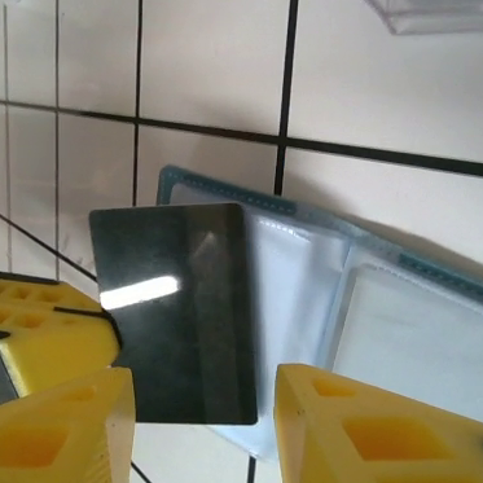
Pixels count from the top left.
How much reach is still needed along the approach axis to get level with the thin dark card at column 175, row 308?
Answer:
Looks like 2.9 inches.
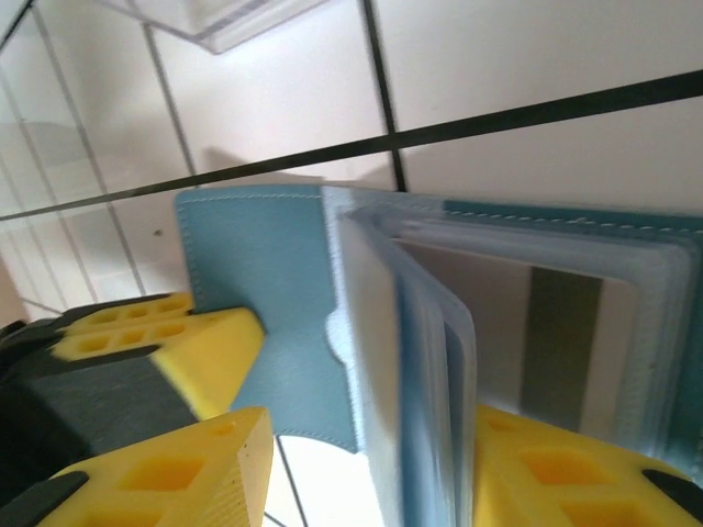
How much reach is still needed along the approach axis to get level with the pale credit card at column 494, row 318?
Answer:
Looks like 0.4 inches.
